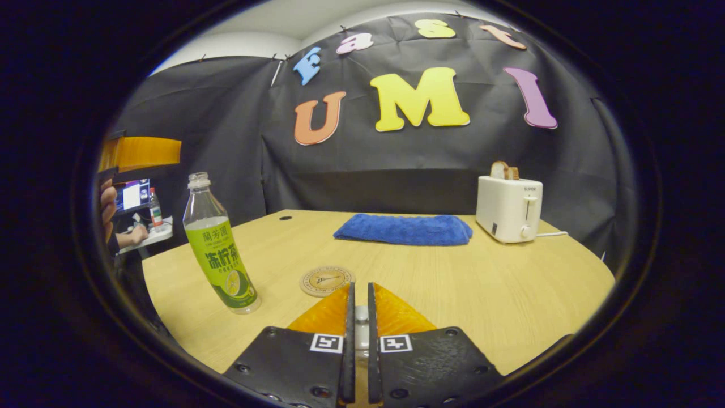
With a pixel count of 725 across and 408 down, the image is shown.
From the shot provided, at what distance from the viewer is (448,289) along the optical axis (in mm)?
223

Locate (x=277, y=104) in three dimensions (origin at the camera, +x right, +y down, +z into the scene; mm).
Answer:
(-488, -795, 836)

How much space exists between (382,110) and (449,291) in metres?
0.685

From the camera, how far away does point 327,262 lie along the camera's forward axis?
0.341 metres

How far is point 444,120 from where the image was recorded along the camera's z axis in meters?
0.479

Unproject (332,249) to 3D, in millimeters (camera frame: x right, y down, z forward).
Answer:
(-58, 69, 402)

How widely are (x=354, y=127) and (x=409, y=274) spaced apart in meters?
0.649

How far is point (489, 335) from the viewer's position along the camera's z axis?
0.122m

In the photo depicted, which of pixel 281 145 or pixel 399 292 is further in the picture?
pixel 281 145

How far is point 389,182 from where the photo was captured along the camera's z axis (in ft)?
2.113

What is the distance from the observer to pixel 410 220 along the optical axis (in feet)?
1.725

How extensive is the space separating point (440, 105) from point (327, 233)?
23.47 inches

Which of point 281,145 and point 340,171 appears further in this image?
point 281,145

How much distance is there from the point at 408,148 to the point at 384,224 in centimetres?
31.0

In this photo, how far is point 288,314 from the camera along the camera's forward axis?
0.653ft

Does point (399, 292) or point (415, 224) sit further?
point (415, 224)

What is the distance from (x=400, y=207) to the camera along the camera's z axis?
658mm

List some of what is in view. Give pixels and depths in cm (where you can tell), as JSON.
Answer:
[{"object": "white toaster", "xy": [510, 207], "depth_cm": 29.1}, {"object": "table", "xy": [510, 295]}, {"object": "teapot lid", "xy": [361, 316]}, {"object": "folded blue towel", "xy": [403, 229], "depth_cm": 46.4}, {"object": "round coaster", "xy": [327, 280], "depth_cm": 27.4}]
